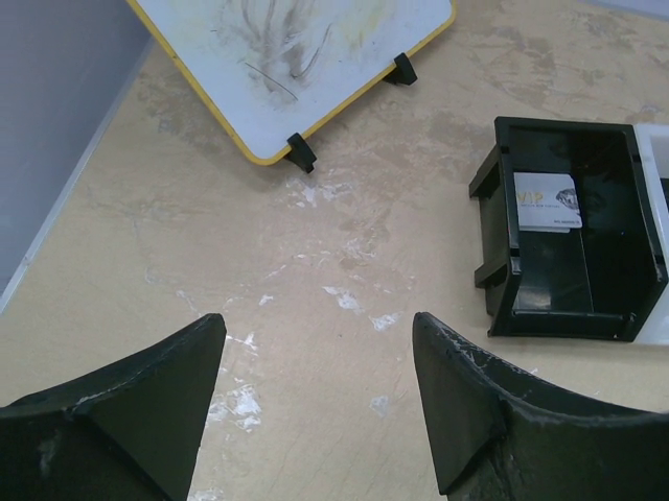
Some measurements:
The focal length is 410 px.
Which way the pale VIP card moves to reach the yellow-rimmed whiteboard at (x=275, y=67), left or right in the image: left.
In this shot, the vertical image direction of the pale VIP card with respect to the yellow-rimmed whiteboard at (x=275, y=67) is down.
